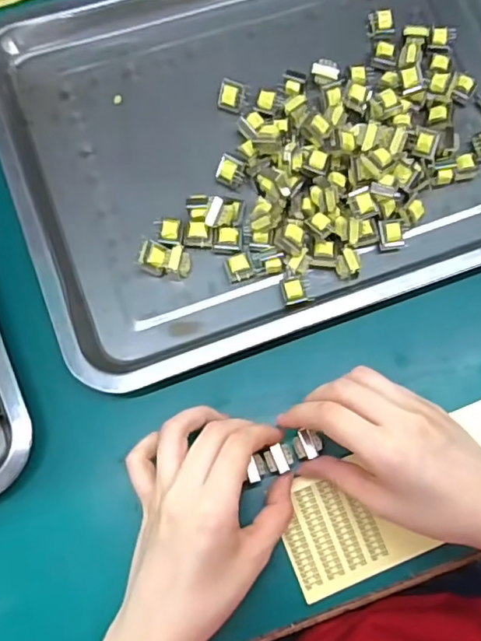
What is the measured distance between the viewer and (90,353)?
1.257 ft

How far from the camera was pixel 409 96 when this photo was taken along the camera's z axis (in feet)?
1.384

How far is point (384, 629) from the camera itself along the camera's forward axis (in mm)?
429

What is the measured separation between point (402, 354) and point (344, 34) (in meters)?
0.262

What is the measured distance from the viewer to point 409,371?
37.8cm

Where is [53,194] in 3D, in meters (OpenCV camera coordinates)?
(-0.128, -0.086, 0.421)

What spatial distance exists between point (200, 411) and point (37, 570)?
0.142 metres

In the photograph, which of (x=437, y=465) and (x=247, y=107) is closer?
(x=437, y=465)

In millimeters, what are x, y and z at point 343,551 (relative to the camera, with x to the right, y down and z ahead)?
(68, 150, 346)

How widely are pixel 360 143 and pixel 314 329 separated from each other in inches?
5.26

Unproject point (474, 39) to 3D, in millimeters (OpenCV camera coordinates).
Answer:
(186, -218, 445)

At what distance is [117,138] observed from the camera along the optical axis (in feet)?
1.445

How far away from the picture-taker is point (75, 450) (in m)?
0.365

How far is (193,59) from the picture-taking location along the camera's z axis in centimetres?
45.7

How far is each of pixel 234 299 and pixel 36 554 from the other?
0.680ft

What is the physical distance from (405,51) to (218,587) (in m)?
0.400

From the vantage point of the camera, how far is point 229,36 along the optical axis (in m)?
0.463

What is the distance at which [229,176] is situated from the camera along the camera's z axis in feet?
1.356

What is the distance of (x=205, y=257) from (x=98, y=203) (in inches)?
3.38

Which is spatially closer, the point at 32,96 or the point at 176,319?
the point at 176,319

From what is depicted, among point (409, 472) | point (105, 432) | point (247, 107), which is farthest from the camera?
point (247, 107)

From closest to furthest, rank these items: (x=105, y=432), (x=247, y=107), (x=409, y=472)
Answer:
(x=409, y=472), (x=105, y=432), (x=247, y=107)

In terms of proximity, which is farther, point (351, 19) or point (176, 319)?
point (351, 19)
